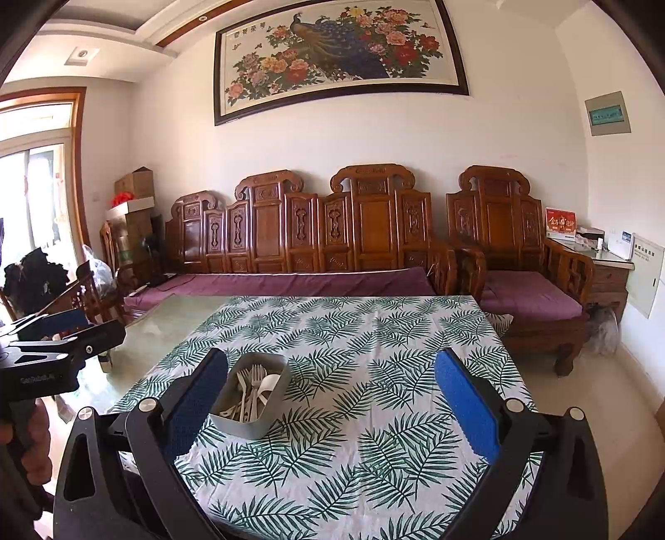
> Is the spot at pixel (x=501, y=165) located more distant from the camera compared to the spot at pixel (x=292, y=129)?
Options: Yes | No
No
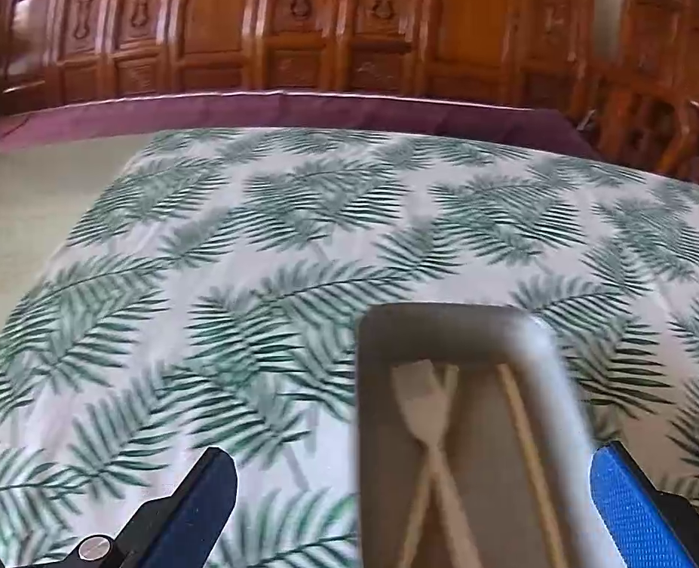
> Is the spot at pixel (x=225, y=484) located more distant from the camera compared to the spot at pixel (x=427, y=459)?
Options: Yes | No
No
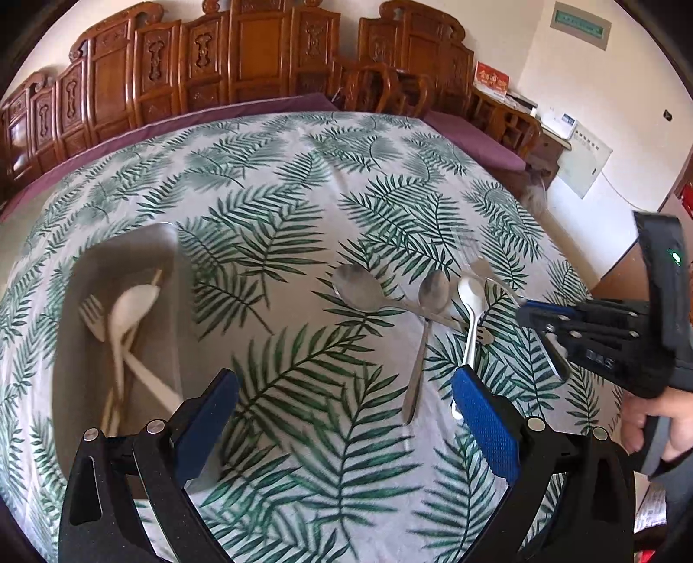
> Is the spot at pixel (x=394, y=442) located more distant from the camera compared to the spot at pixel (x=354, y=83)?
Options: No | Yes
No
